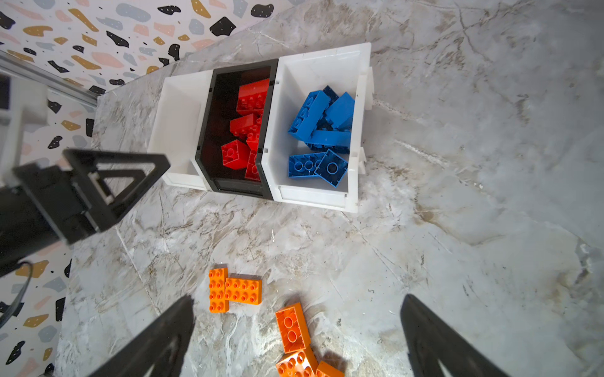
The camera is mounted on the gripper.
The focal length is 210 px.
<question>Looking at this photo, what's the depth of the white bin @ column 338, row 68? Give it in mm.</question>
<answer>273 millimeters</answer>
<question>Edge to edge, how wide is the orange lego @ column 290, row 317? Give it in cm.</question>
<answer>3.7 centimeters</answer>
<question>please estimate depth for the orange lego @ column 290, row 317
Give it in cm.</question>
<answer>28.3 centimeters</answer>
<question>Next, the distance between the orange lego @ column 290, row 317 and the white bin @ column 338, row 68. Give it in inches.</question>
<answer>12.3 inches</answer>
